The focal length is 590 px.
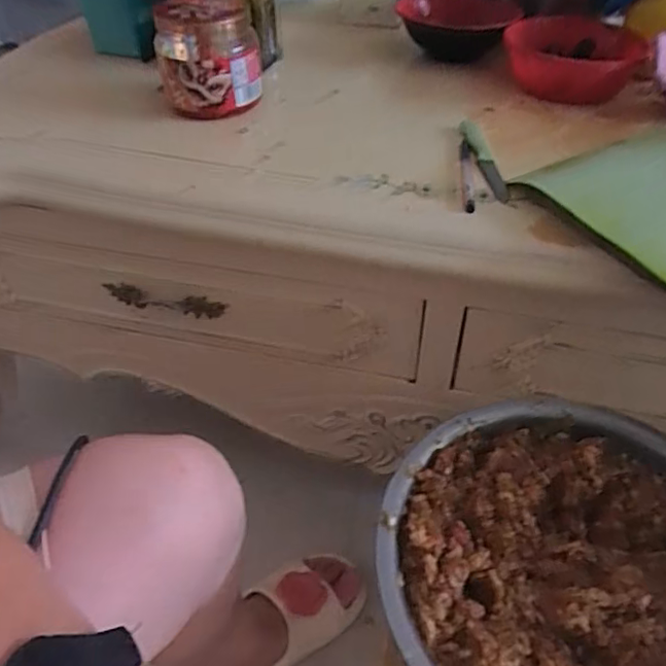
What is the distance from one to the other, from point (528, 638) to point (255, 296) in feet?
1.303

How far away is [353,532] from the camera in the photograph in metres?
0.876

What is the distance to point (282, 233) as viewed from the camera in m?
0.532

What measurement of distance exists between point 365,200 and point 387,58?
42.2 cm

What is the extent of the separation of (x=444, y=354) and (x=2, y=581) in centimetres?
43.8

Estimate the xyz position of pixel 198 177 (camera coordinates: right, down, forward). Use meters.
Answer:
(-0.131, -0.152, 0.576)

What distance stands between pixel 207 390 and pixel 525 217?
44.7cm

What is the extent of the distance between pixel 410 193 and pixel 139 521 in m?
0.361

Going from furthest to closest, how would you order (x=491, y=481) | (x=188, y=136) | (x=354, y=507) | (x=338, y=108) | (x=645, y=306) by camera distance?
(x=354, y=507), (x=338, y=108), (x=188, y=136), (x=645, y=306), (x=491, y=481)

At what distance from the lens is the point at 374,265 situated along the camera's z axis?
1.752 ft

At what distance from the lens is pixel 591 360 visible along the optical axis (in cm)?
55.9

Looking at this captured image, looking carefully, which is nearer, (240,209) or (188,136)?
(240,209)

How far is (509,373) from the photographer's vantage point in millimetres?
596

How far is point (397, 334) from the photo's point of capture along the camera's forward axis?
600 millimetres

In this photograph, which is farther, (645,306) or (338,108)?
(338,108)

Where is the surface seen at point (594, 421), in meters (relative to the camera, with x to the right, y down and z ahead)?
(0.205, 0.069, 0.450)

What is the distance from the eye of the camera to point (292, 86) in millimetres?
728

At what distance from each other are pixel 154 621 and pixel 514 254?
37.4 centimetres

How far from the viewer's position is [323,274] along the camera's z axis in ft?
1.852

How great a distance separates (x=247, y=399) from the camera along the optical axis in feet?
2.441

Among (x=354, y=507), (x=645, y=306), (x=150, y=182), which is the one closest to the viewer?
(x=645, y=306)

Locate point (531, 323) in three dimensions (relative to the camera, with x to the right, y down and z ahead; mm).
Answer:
(188, -9, 544)

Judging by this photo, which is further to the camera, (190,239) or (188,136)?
(188,136)
